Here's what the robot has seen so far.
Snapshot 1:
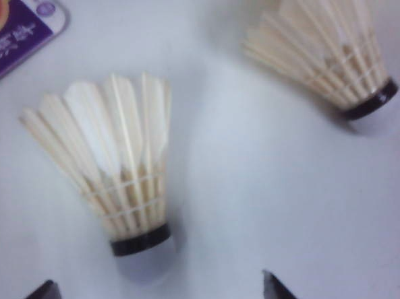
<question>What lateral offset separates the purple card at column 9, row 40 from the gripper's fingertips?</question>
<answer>left 9.2 centimeters</answer>
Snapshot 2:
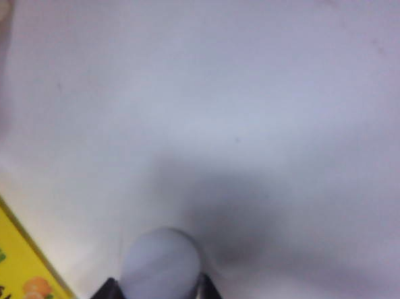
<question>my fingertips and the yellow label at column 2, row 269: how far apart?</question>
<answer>9.7 centimeters</answer>
